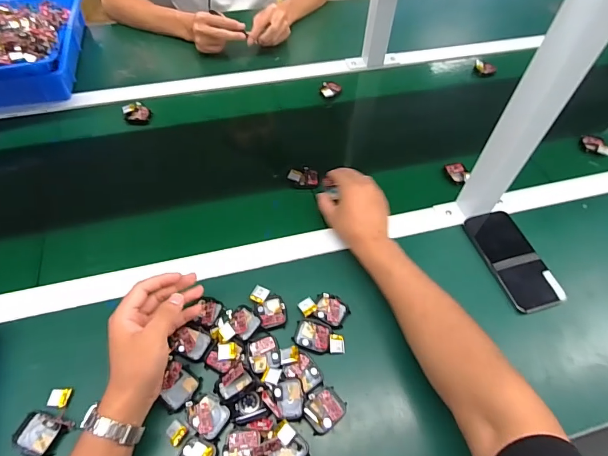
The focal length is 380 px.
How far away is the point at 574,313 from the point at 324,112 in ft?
3.013

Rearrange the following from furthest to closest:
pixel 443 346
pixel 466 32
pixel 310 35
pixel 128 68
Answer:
pixel 466 32 > pixel 310 35 > pixel 128 68 > pixel 443 346

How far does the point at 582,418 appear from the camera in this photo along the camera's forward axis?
1.391 ft

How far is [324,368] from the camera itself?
457 millimetres

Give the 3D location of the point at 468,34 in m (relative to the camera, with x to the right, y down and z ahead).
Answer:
(0.720, -0.845, 1.658)

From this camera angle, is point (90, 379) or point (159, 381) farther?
point (90, 379)

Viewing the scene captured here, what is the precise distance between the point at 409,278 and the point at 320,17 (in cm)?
84.5

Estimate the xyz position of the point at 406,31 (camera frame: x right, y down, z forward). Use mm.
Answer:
(520, -996, 1926)

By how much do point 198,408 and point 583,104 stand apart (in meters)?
1.424

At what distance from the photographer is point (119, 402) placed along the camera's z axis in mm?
361

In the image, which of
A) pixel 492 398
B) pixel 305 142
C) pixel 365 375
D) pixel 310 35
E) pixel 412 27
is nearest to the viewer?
pixel 492 398

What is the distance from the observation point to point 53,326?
0.474 metres

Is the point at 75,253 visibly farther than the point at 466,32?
No

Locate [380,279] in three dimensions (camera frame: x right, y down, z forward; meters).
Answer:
(0.095, 0.063, 0.469)

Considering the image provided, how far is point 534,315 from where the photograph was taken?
49.2 centimetres

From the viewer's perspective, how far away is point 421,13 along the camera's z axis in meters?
1.820

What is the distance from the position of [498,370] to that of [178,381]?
33.9cm

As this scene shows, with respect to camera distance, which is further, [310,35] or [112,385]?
[310,35]

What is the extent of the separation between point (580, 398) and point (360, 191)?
348 millimetres

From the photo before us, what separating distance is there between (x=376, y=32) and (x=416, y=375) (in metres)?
0.648

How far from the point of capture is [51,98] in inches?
27.71

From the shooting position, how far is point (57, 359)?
1.508ft

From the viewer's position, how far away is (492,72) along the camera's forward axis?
0.799 metres
